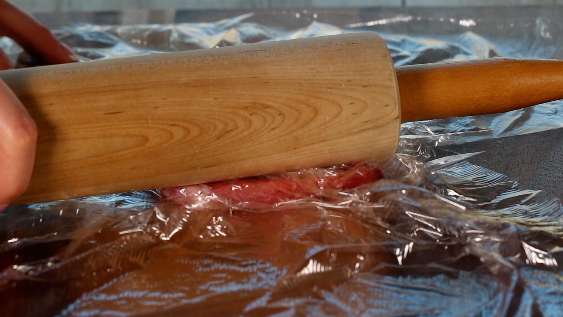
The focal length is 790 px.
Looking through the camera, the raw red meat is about 40.9 cm away.
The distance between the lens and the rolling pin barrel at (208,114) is 38.6 cm.
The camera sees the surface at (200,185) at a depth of 41.2 cm.
